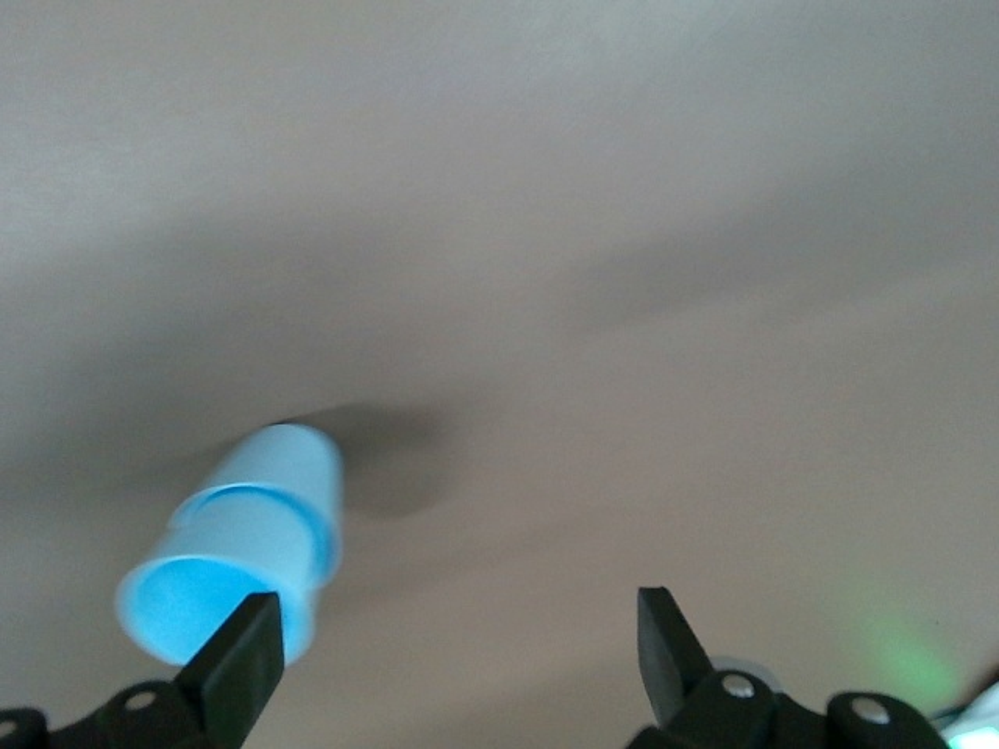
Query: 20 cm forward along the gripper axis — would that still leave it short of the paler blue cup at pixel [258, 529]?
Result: No.
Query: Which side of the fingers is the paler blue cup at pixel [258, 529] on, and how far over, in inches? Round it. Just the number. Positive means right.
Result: -4
